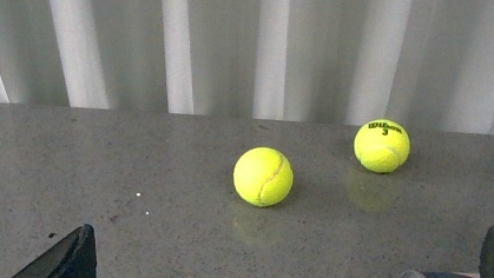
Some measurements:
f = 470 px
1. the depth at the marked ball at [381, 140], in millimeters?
Close to 587 mm.
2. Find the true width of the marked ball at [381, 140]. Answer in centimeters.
6.8 cm or so.
